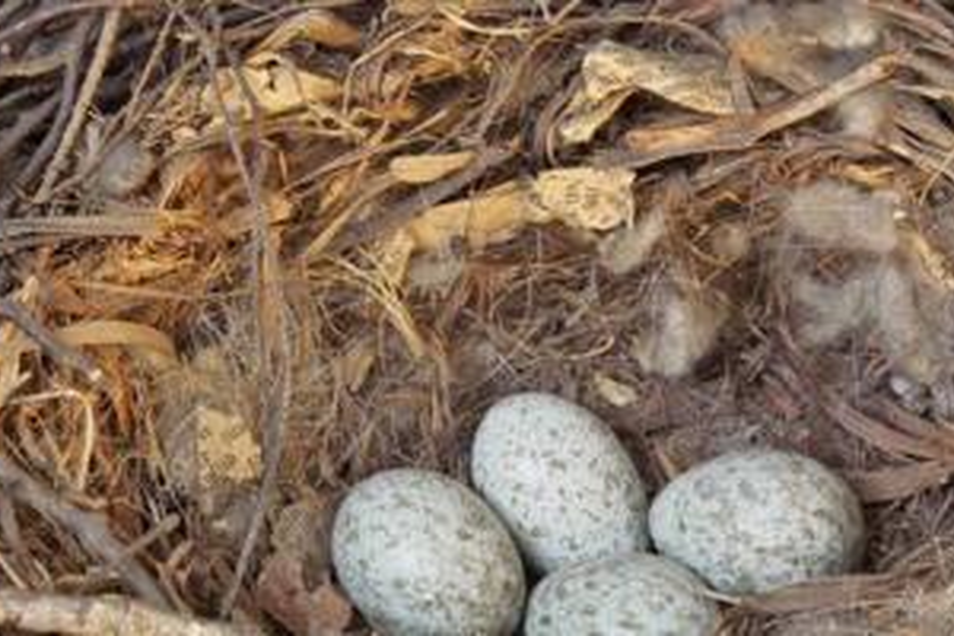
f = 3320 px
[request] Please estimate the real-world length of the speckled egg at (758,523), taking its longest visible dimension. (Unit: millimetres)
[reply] 43 mm.
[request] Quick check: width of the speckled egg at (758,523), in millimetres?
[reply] 29 mm.
